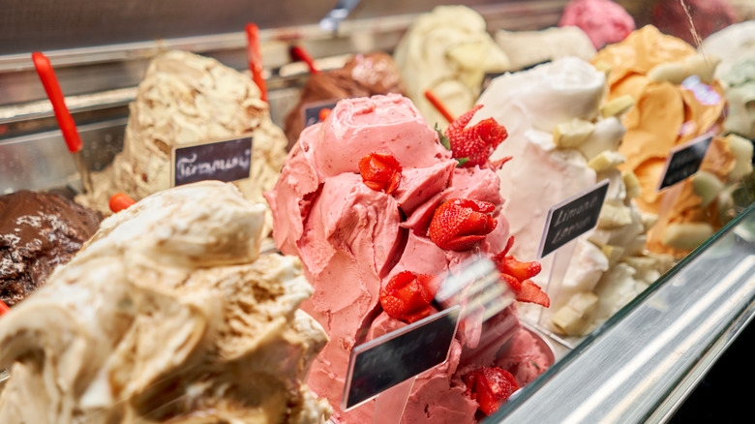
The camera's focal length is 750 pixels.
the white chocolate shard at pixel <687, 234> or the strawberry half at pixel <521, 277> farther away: the white chocolate shard
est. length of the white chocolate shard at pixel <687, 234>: 5.0 centimetres
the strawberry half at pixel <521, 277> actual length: 4.8 centimetres
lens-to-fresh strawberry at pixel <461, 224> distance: 46.5 centimetres
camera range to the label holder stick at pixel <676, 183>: 69.9 centimetres
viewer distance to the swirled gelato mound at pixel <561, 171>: 62.0 centimetres
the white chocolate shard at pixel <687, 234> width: 2.6 centimetres
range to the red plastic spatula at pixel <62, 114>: 65.4 centimetres
